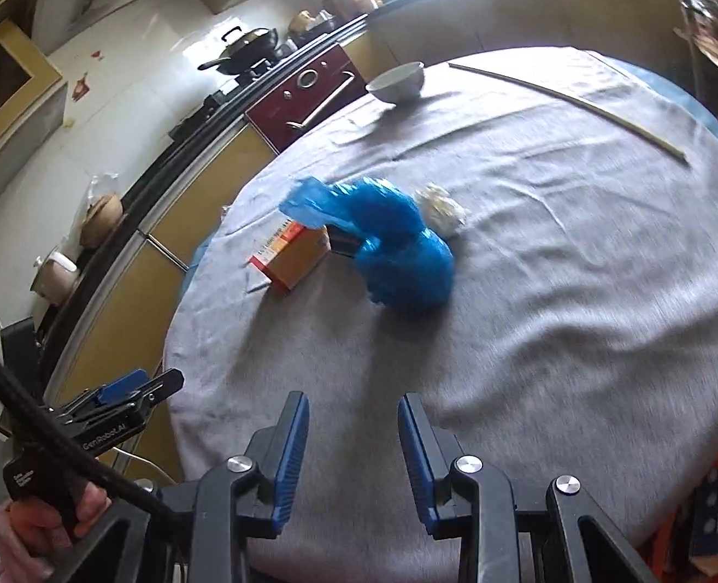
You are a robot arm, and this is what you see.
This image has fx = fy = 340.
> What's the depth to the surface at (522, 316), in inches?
The surface at (522, 316) sits about 8.1 in away.
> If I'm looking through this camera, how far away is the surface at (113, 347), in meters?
Close to 0.574 m.
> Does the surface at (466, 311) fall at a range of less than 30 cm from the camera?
yes
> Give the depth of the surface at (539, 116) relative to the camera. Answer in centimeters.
I'd estimate 33.0 cm.
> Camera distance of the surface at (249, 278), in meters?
Close to 0.440 m.
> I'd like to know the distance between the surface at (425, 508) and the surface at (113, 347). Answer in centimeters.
They're about 74.5 cm apart.
